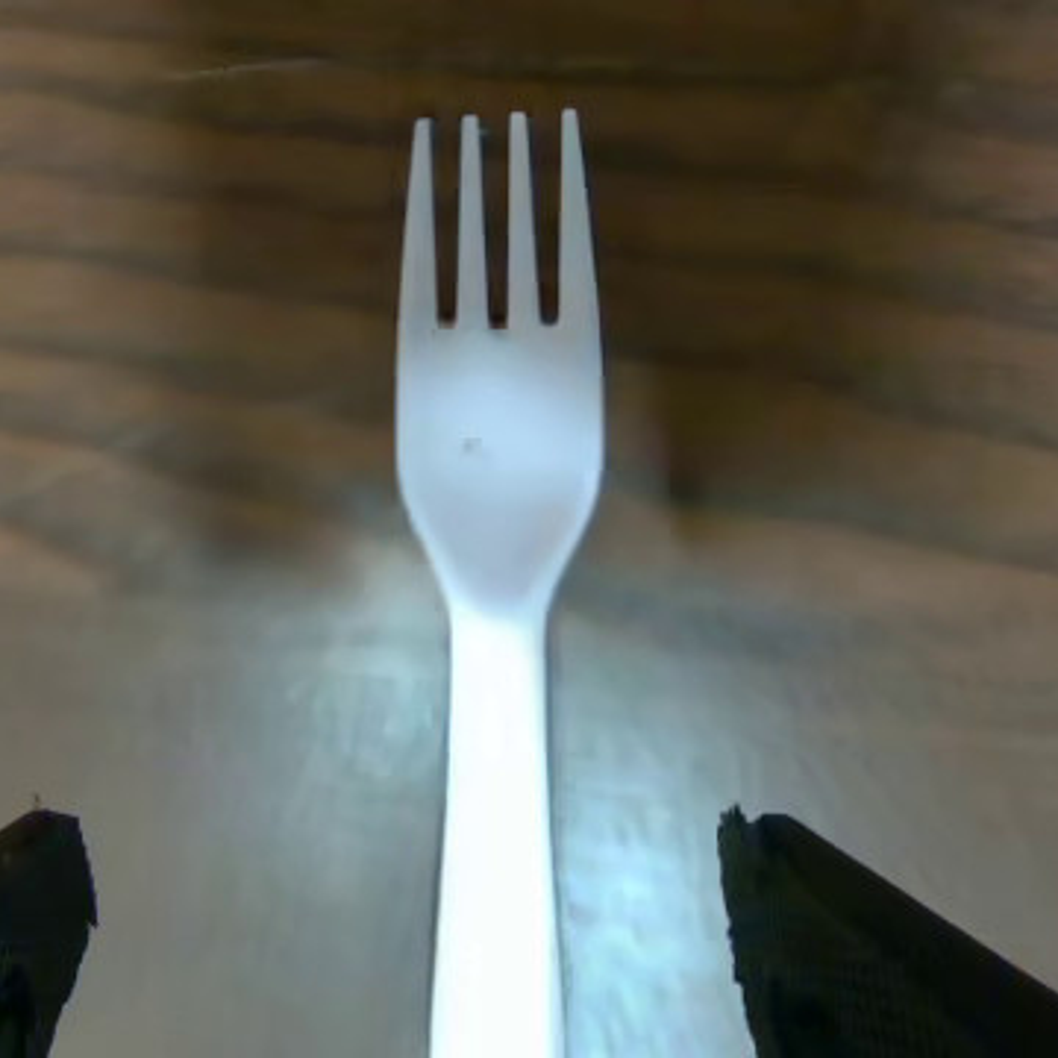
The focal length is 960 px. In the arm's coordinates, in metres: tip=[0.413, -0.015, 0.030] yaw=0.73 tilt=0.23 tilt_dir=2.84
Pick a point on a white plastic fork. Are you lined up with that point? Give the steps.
White plastic fork: at (498, 592)
Where the gripper would land: (417, 706)
Offset right in the image ≈ 0.010 m
Offset up in the image ≈ 0.018 m
Image right, in the arm's axes = (cos(yaw), sin(yaw)) = (cos(0.73), sin(0.73)) = (0.745, 0.667)
Image up, in the arm's axes = (-sin(yaw), cos(yaw)) = (-0.667, 0.745)
Move = offset right × image right + offset up × image up = 0.010 × (0.745, 0.667) + 0.018 × (-0.667, 0.745) = (-0.005, 0.020) m
New position = tip + move = (0.413, -0.015) + (-0.005, 0.020) = (0.408, 0.005) m
Length of the move = √((-0.005)² + 0.020²) = 0.021 m
Lined up (within 0.02 m)? 0.021 ≥ 0.02, so no
